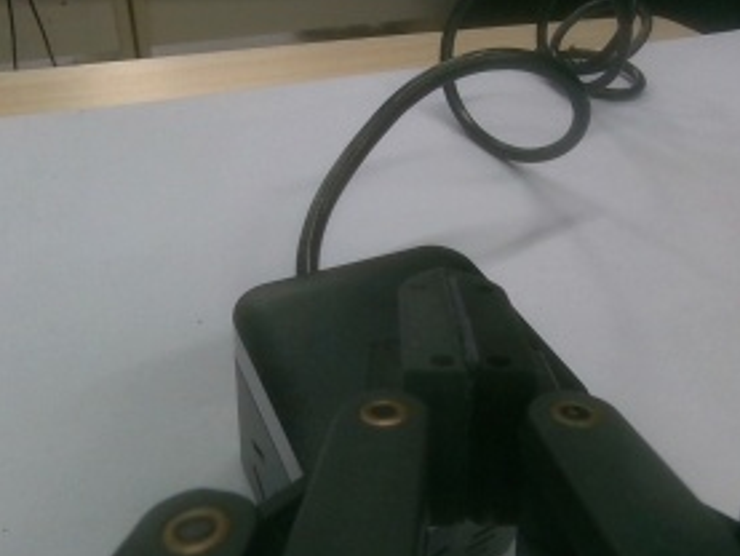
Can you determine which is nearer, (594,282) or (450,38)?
(594,282)

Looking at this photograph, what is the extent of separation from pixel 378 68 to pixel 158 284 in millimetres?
256

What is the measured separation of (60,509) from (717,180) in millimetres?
334

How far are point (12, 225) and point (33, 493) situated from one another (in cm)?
11.3

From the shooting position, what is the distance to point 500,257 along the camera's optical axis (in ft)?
0.78

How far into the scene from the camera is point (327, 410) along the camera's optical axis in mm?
92

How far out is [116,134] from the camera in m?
0.27

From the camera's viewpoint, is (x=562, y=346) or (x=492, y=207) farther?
(x=492, y=207)

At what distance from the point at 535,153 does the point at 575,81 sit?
0.199ft

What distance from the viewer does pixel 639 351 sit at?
0.681 ft

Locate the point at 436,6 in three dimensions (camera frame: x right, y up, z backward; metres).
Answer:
(0.191, 0.771, -1.649)

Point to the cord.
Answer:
(519, 113)

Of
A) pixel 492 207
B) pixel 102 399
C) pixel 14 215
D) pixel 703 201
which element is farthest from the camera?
pixel 703 201

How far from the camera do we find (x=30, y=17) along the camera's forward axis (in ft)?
3.83

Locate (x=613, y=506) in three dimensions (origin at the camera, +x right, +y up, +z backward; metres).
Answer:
(0.024, -0.023, -0.056)

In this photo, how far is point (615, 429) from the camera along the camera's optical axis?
69mm

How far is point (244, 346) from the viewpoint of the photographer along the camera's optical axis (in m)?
0.12

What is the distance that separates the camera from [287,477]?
0.297 feet
